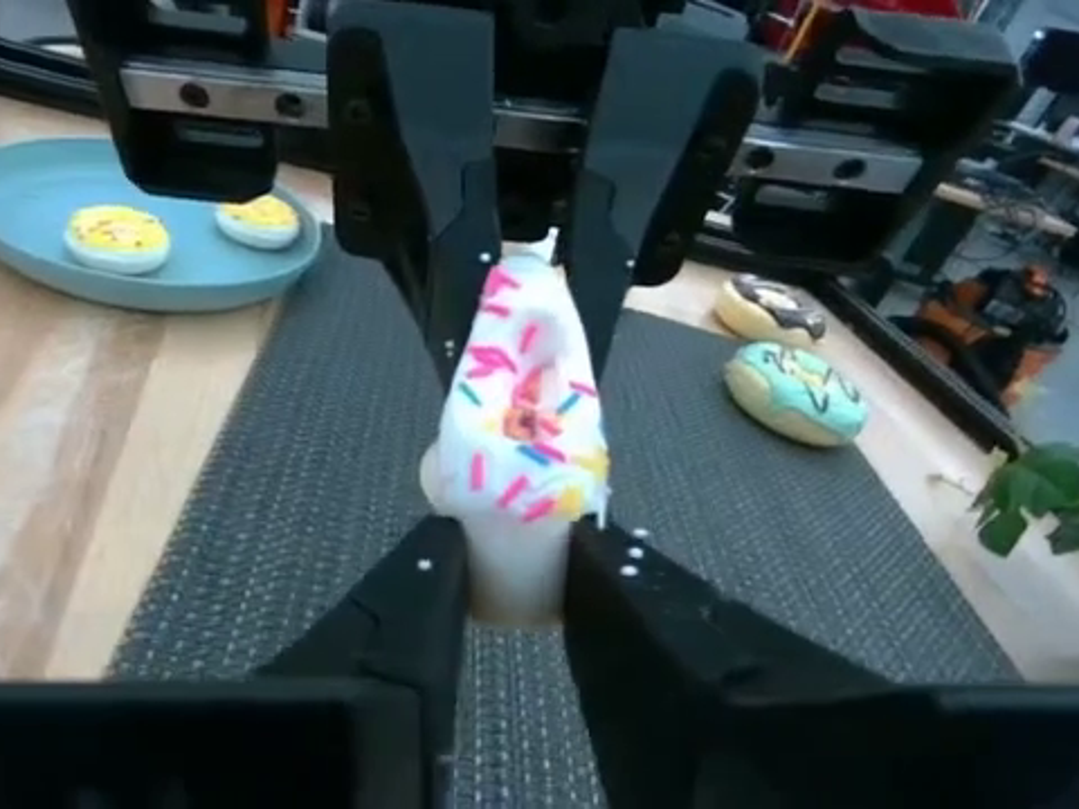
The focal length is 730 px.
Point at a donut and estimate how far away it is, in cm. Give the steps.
Pixel: (792, 392)
Opposite edges: (736, 354), (855, 434)
Span in the image = √((855 - 736)² + (434 - 354)²) = 143 px
True span ≈ 8.1 cm
Depth = focal length · true span / span in the image = 730 · 8.1 / 143 = 41.3 cm
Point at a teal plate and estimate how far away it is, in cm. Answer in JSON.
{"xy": [28, 180], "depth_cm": 40.1}
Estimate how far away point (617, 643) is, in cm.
7.9
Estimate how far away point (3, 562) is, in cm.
21.9
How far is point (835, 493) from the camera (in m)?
0.396
